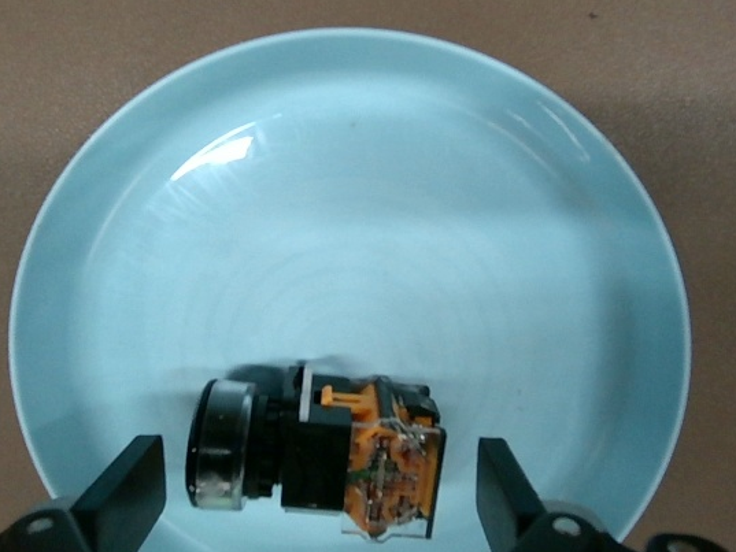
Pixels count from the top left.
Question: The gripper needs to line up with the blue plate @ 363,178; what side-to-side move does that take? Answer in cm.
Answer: Right 1.3 cm.

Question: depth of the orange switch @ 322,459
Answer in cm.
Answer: 13.8 cm.

